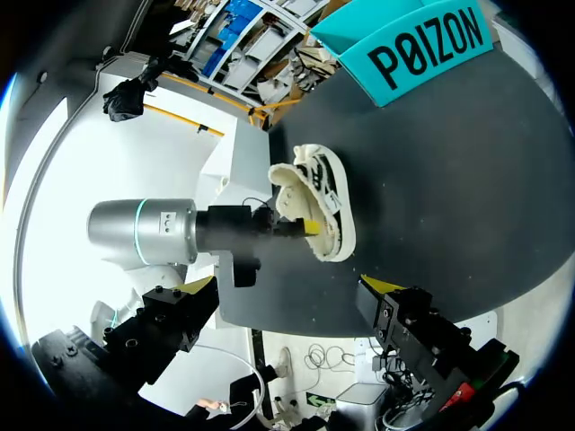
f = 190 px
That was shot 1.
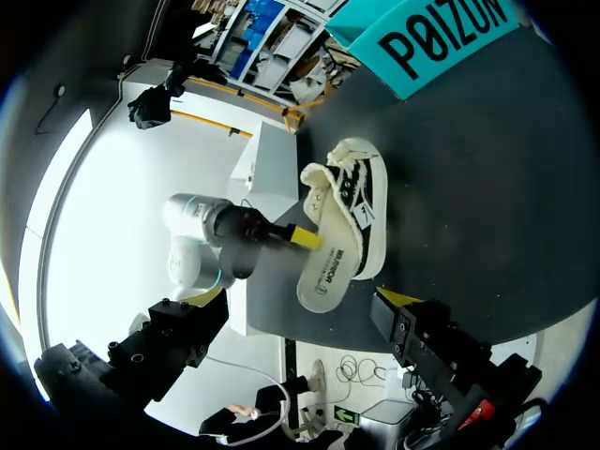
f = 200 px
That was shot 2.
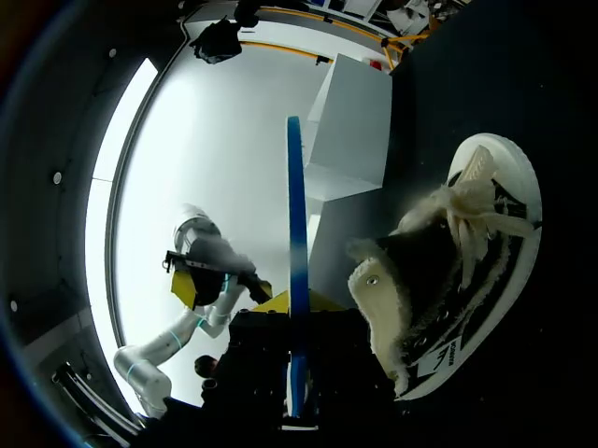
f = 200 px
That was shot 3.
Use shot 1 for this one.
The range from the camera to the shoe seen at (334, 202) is 31.5 centimetres.
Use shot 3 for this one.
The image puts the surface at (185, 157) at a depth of 143.2 centimetres.
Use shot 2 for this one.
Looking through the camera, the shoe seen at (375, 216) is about 28.7 centimetres away.
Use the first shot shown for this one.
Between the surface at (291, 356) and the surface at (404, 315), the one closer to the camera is the surface at (404, 315).
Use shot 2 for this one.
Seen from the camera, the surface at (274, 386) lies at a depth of 103.4 centimetres.
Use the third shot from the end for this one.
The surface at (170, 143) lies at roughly 156.7 centimetres from the camera.
